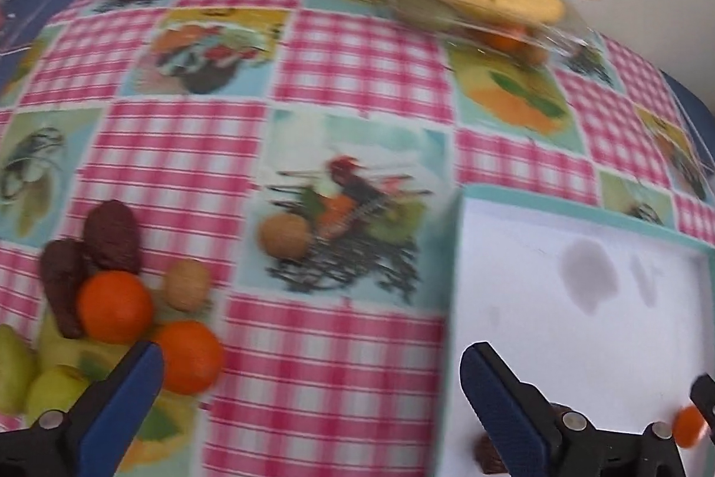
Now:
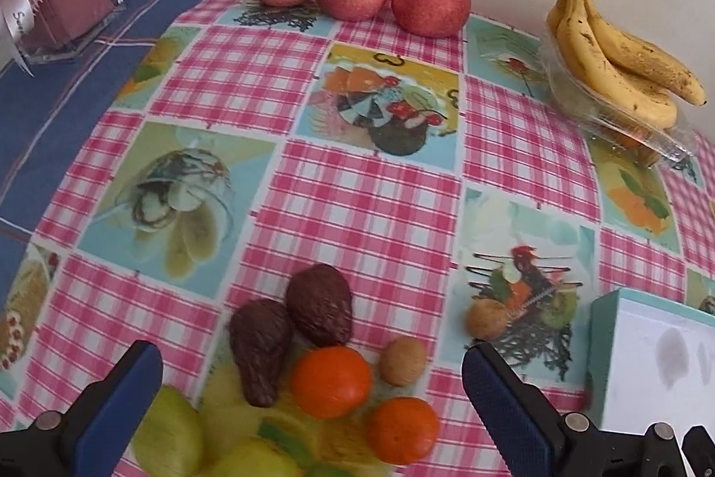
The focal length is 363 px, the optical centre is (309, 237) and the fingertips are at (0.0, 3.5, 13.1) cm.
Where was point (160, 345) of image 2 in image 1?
[11, 297]
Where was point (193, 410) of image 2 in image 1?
[30, 349]
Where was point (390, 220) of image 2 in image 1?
[192, 154]
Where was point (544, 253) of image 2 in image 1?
[372, 162]
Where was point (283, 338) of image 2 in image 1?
[74, 269]
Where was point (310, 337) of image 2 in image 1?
[101, 267]
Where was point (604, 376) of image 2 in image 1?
[451, 291]
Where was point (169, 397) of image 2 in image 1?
[1, 334]
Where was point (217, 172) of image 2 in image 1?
[58, 143]
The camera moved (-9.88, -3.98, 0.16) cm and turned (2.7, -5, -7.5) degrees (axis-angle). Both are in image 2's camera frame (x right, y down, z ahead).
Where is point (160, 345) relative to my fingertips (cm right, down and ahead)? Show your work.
Same point in image 1: (11, 297)
Lens distortion: too large to triangulate
Estimated depth ≈ 19.3 cm
Right of the camera ≈ -8.7 cm
Down from the camera ≈ 6.4 cm
From the fingertips = (right, down, depth) - fingertips = (-8.7, 6.4, 19.3) - (0.0, 3.5, 13.1) = (-8.7, 2.9, 6.2) cm
If I closed now, would that point be between the fingertips? no
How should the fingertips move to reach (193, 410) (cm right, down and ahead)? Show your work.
Same point in image 1: (30, 349)
Lens distortion: too large to triangulate
Estimated depth ≈ 16.2 cm
Right of the camera ≈ -5.9 cm
Down from the camera ≈ 8.8 cm
From the fingertips = (right, down, depth) - fingertips = (-5.9, 8.8, 16.2) - (0.0, 3.5, 13.1) = (-5.9, 5.3, 3.1) cm
If I closed now, would that point be between the fingertips? no
